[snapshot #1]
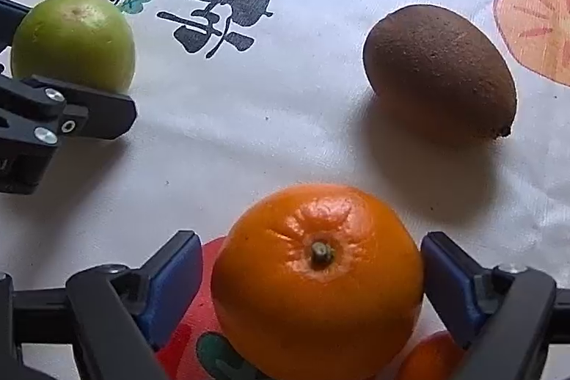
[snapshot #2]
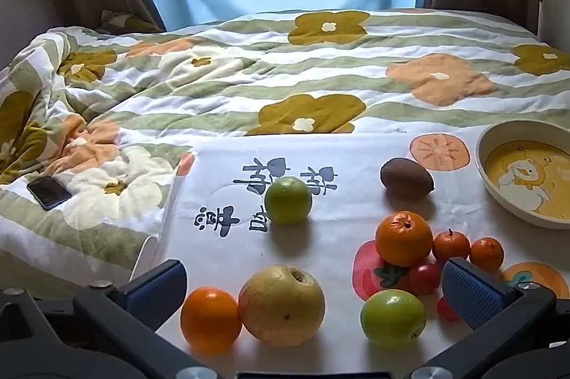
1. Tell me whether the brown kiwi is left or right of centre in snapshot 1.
right
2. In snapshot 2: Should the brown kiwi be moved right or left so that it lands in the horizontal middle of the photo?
left
